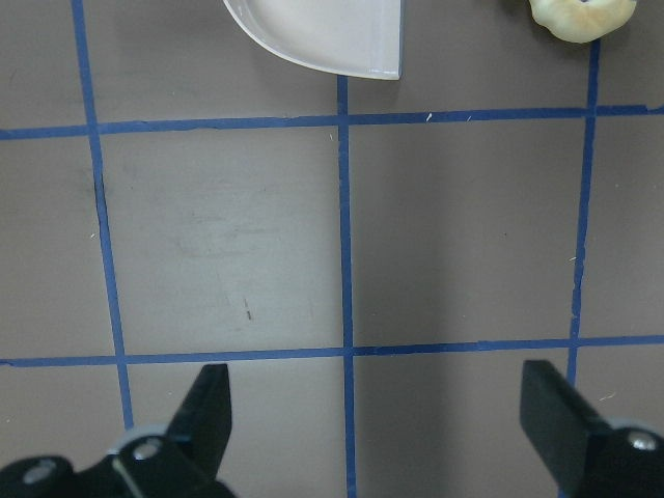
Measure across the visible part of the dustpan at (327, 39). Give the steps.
Actual size ≈ 13.4 cm
Endpoints: (254, 39), (400, 39)
Size in pixels = 400 − 254 = 146 px
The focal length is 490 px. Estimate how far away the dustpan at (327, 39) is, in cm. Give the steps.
Depth = focal length × actual size / size in pixels = 490 × 13.4 / 146 = 45.0 cm
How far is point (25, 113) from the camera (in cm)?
45.9
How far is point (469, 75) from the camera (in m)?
0.457
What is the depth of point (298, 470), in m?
0.540
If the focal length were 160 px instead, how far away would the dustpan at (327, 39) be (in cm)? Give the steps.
Depth = focal length × actual size / size in pixels = 160 × 13.4 / 146 = 14.7 cm
